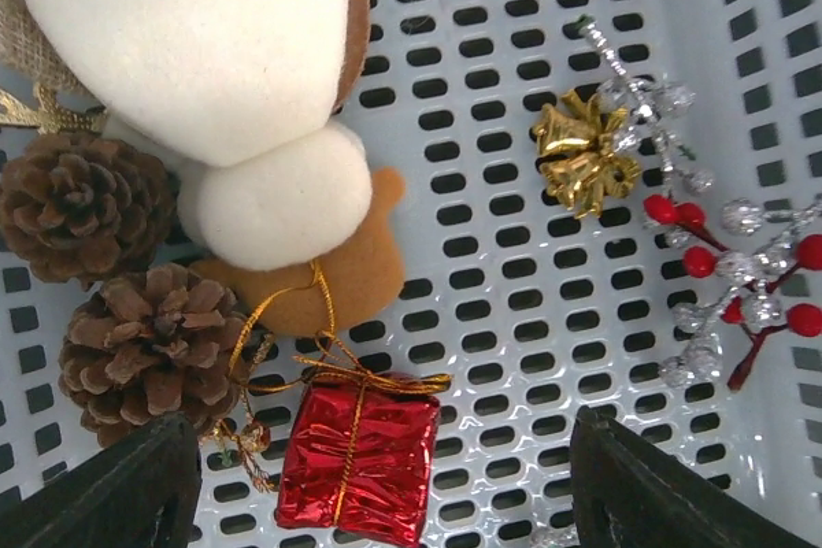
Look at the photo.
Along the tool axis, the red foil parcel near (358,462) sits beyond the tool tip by 1.6 cm.
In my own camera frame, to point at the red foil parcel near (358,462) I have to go down.
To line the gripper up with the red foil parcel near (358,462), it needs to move 0.7 cm to the left.
